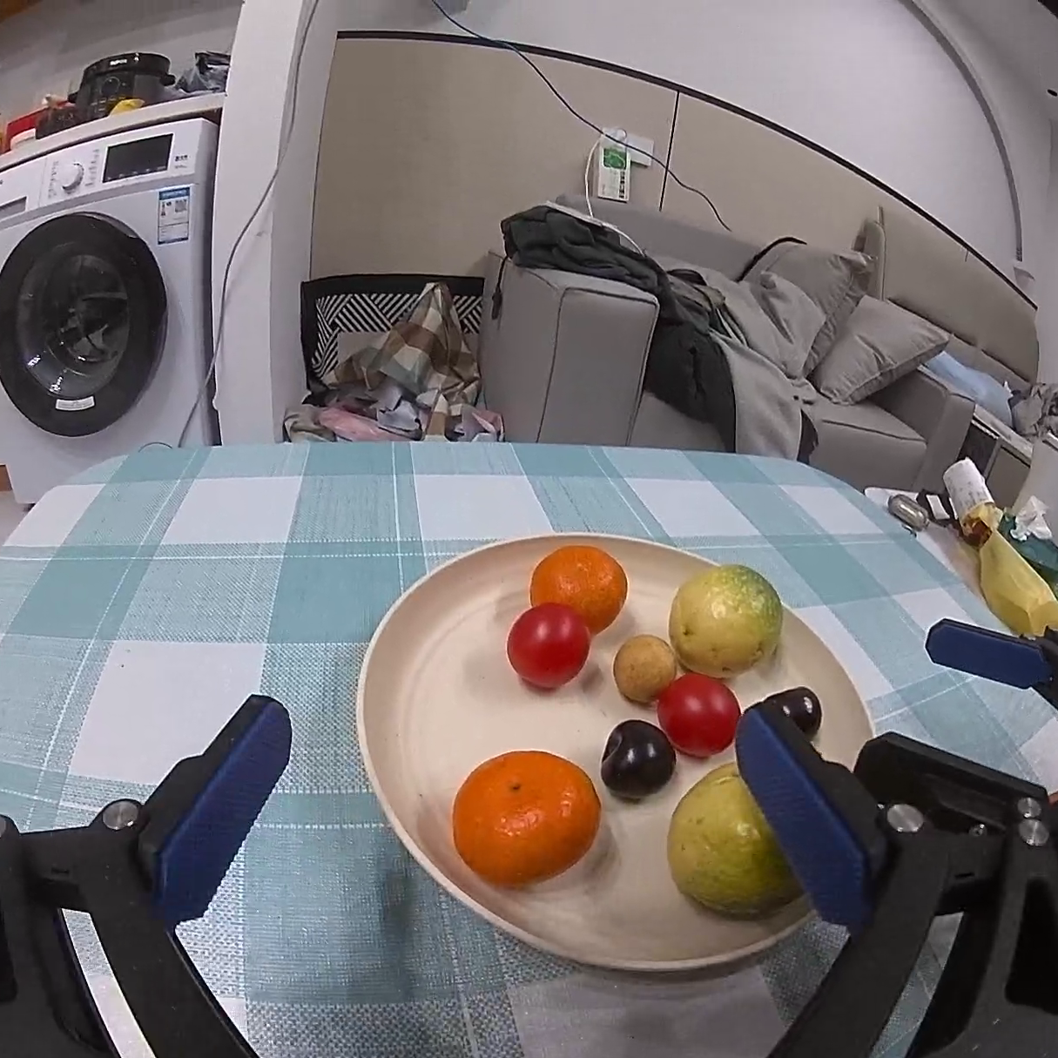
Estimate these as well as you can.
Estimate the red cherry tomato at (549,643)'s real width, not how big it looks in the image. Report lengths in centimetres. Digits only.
3
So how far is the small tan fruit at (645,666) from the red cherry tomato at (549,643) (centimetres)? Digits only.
4
